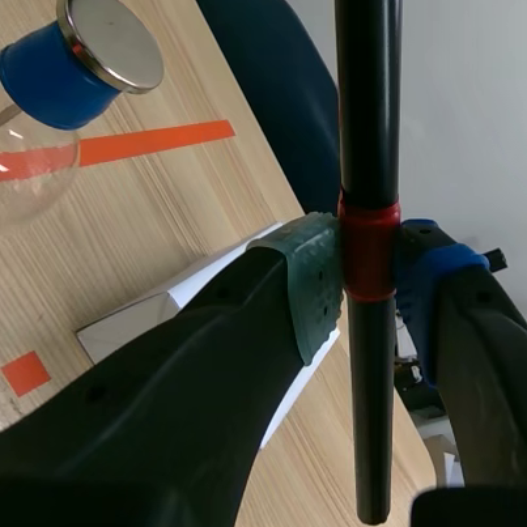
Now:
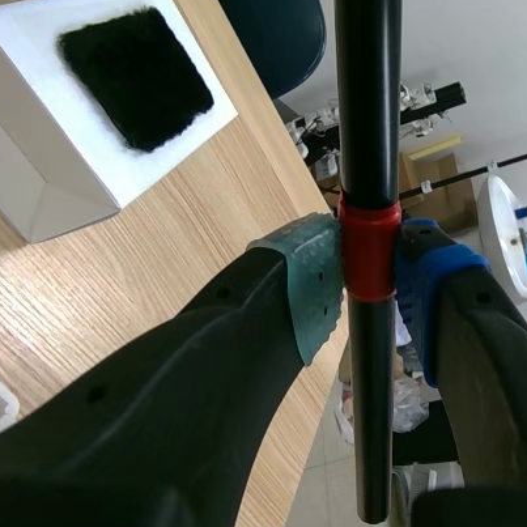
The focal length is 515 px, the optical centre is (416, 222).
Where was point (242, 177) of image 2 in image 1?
[330, 382]
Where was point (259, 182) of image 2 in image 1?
[343, 384]
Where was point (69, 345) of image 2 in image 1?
out of view
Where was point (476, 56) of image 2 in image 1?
[512, 224]
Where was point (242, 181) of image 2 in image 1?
[330, 386]
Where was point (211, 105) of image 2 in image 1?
hidden
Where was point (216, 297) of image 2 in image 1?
on the gripper
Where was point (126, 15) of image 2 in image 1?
hidden
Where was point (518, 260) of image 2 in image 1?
out of view
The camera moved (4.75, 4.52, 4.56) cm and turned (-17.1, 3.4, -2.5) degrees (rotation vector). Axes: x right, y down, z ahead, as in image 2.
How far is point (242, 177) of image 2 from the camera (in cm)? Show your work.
In image 1: (330, 382)
Lens distortion: small
With the camera's turn undone = (330, 382) rotated by (17.1, -3.4, 2.5) degrees = (299, 220)
Shift in x = 299 - 242 = 57 px
Pixels from centre = 299 - 416 = -117 px
Depth = (focal length * move right - pixels from centre * move ahead) / shift = (515 * 4.75 - (-117) * 4.56) / 57 = (2446.25 - (-533.52)) / 57 = 2979.77 / 57 = 52.3 cm
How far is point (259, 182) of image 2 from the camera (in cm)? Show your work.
In image 1: (343, 384)
Lens distortion: small
With the camera's turn undone = (343, 384) rotated by (17.1, -3.4, 2.5) degrees = (312, 222)
Shift in x = 312 - 259 = 53 px
Pixels from centre = 312 - 416 = -104 px
Depth = (focal length * move right - pixels from centre * move ahead) / shift = (515 * 4.75 - (-104) * 4.56) / 53 = (2446.25 - (-474.24)) / 53 = 2920.49 / 53 = 55.1 cm
